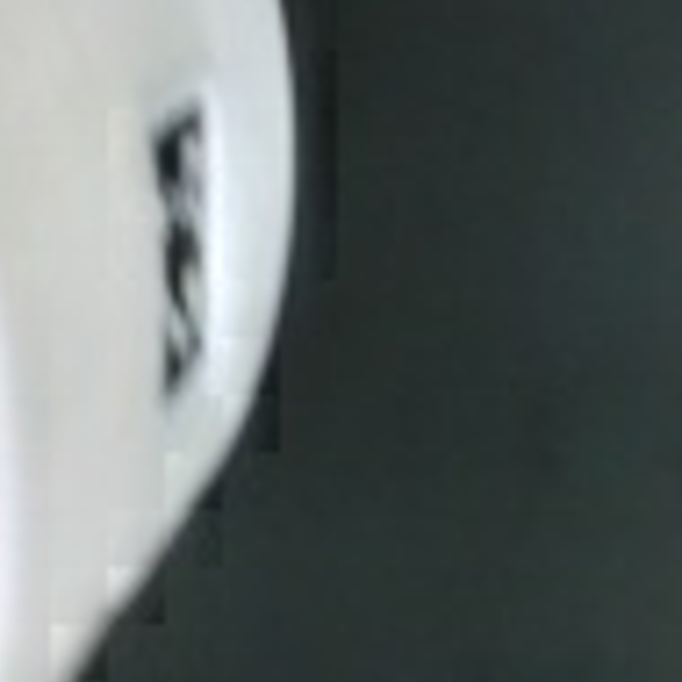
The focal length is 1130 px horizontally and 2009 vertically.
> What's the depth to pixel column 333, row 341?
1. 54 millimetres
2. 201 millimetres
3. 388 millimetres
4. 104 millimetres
2
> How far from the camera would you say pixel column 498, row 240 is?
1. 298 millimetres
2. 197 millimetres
2
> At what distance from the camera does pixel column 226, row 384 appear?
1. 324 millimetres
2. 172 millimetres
2
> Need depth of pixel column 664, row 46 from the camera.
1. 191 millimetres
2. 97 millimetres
1
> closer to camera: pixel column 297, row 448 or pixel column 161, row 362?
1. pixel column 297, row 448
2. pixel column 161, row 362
2
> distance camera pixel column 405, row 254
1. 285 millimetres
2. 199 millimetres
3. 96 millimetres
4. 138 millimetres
2
